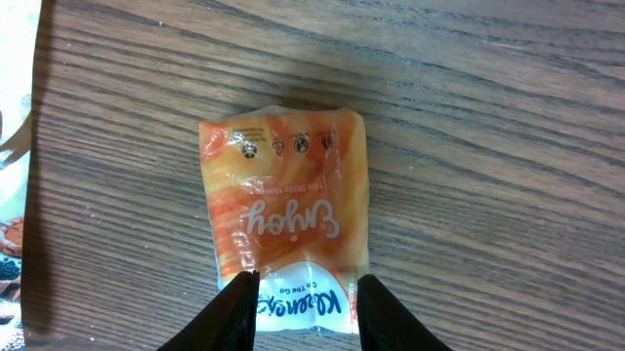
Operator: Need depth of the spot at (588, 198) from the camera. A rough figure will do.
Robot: 115 mm
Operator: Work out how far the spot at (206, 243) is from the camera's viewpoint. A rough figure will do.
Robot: 133 mm
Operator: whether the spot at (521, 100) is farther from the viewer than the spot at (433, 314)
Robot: No
